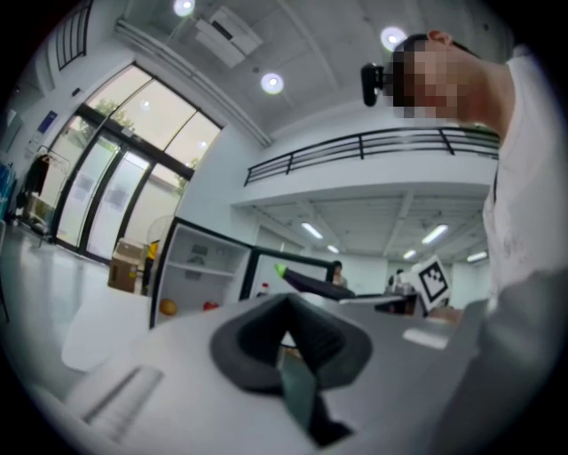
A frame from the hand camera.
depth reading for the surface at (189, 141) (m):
2.63
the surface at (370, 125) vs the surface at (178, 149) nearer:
surface at (370, 125)
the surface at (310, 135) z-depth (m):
3.01
